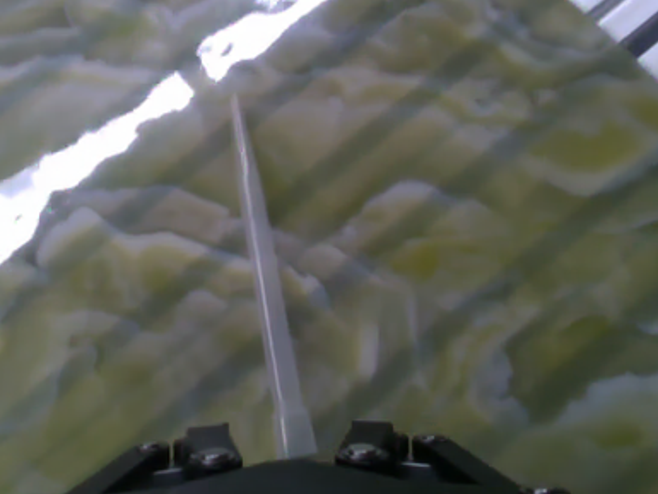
Find the depth of pixel <31, 279>. Answer: 316 millimeters
How far does the camera sit from pixel <82, 284>? Answer: 313 millimeters
how far apart pixel <35, 481> and pixel <636, 62> Answer: 287 millimeters
Report the depth value at pixel <38, 376>. Answer: 306 millimeters
Pixel <453, 93> from pixel <26, 412>, distance? Answer: 213 millimeters
distance from camera to pixel <636, 62>? Answer: 311 millimeters
i need the depth for pixel <35, 481> Answer: 297 millimeters
